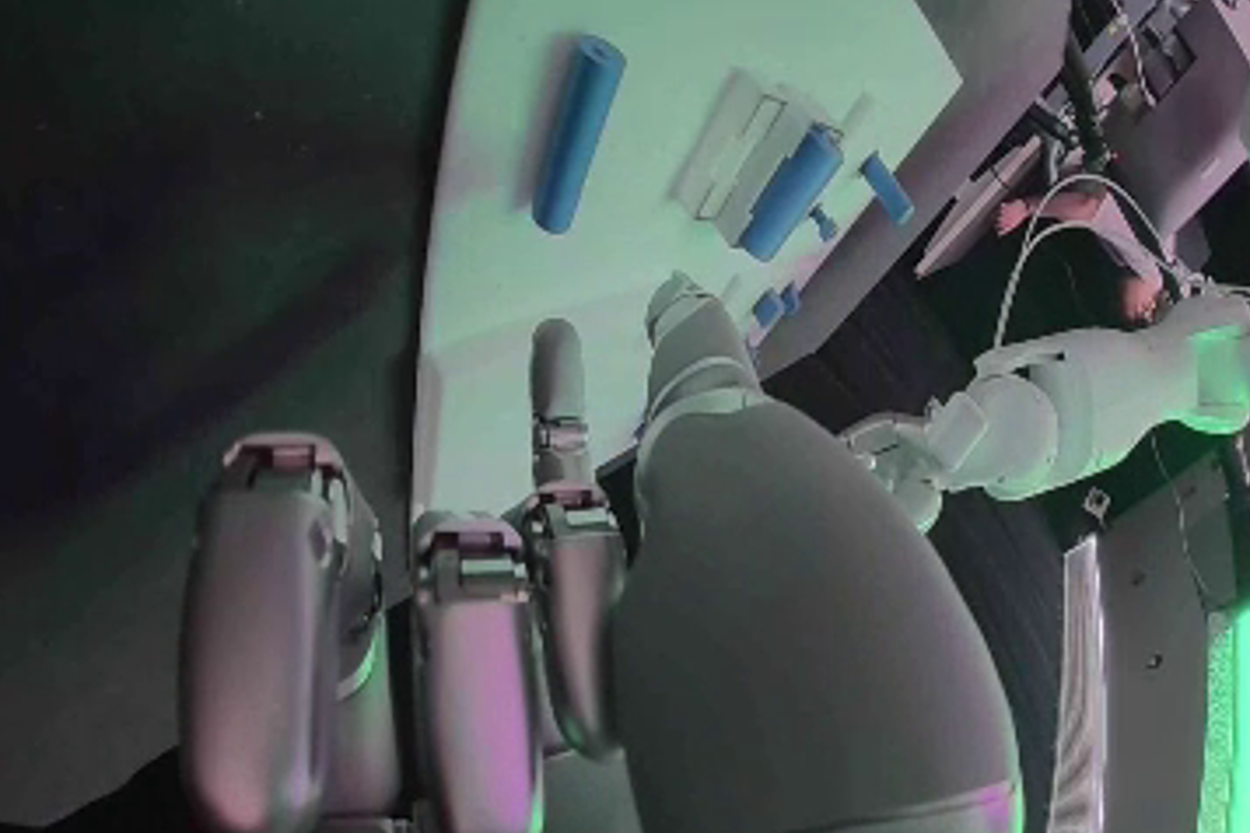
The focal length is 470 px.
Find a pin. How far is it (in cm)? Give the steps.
Pixel: (579, 134)
Opposite edges: (548, 232), (601, 40)
Size in the image = √((601 - 548)² + (232 - 40)²) = 199 px
Physical size ≈ 4.8 cm
Depth = focal length · physical size / size in the image = 470 · 4.8 / 199 = 11.3 cm
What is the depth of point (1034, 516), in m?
2.390
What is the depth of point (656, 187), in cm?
18.1
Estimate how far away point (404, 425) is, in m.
0.190
